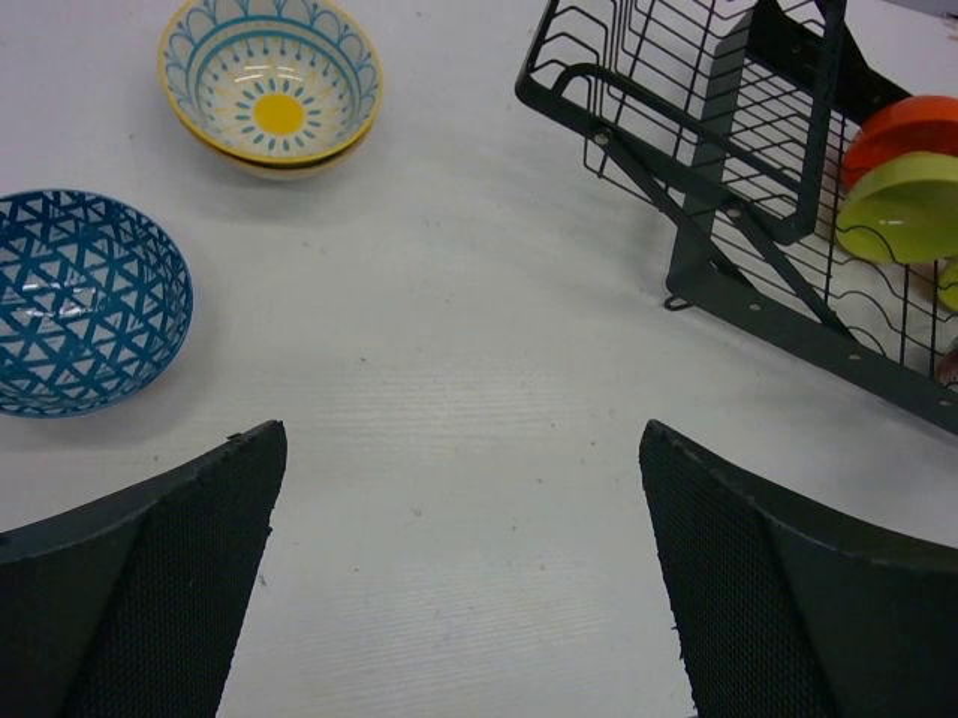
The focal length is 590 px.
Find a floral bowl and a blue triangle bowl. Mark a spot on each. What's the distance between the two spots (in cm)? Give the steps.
Floral bowl: pixel (273, 83), depth ≈ 37.8 cm
Blue triangle bowl: pixel (83, 299), depth ≈ 32.1 cm
Gap in the image plane ≈ 17.1 cm
Depth gap = 37.8 − 32.1 = 5.7 cm
Distance = √(gap in the image plane² + depth gap²) = √(17.1² + 5.7²) = 18.0 cm
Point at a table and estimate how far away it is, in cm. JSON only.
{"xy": [479, 374], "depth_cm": 40.2}
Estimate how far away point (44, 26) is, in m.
0.361
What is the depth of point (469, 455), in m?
0.386
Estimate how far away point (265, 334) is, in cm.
36.1
